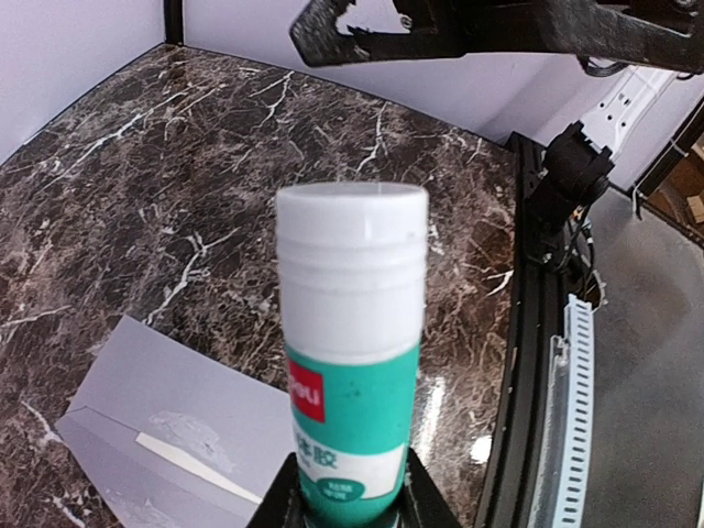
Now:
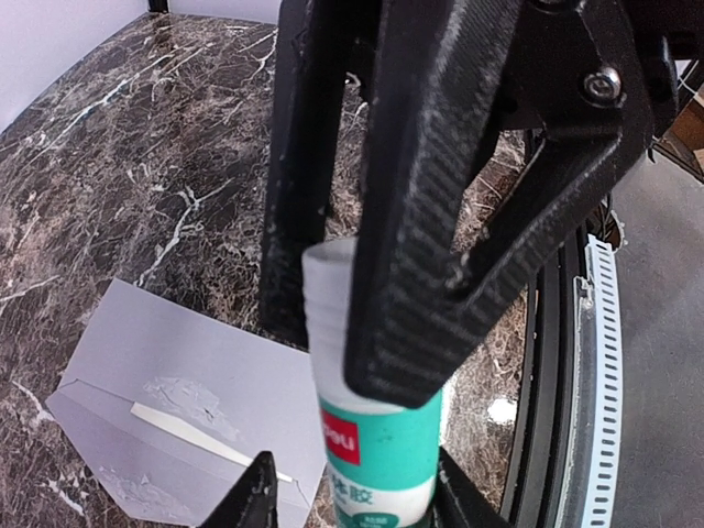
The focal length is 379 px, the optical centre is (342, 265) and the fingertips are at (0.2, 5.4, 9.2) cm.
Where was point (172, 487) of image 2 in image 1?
[173, 512]
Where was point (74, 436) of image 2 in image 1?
[81, 458]
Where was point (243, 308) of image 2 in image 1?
[244, 353]
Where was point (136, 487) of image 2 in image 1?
[140, 509]
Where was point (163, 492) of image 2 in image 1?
[164, 515]
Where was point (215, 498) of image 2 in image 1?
[214, 524]
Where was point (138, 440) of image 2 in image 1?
[141, 467]
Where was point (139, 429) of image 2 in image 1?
[143, 457]
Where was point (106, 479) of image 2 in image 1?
[111, 500]
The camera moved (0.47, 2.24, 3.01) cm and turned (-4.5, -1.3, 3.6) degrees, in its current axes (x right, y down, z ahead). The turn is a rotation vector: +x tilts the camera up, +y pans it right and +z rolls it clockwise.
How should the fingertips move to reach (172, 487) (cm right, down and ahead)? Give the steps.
Match in image 1: (173, 512)
Lens distortion: too large to triangulate
Depth by eye ≈ 20.8 cm
Right of the camera ≈ -11.6 cm
Down from the camera ≈ 15.0 cm
Offset = (right, down, depth) − fingertips = (-11.6, 15.0, 20.8) − (0.2, 5.4, 9.2) = (-11.8, 9.6, 11.6) cm
If I closed now, would that point be between the fingertips? no
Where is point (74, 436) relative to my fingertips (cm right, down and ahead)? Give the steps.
Match in image 1: (81, 458)
Lens distortion: large, but it has little effect on this depth
With the camera's turn undone = (81, 458) rotated by (4.5, 1.3, -3.6) degrees = (114, 434)
Parallax in x = 114 − 74 = 40 px
Pixels from centre = 114 − 342 = -228 px
Depth = (focal length × move right − pixels from centre × move ahead) ÷ parallax = (379 × 0.47 − (-228) × 3.01) ÷ 40 = (178.13 − (-686.28)) ÷ 40 = 864.41 ÷ 40 = 21.6 cm
Right of the camera ≈ -20.3 cm
Down from the camera ≈ 12.9 cm
Offset = (right, down, depth) − fingertips = (-20.3, 12.9, 21.6) − (0.2, 5.4, 9.2) = (-20.5, 7.5, 12.4) cm
If I closed now, would that point be between the fingertips? no
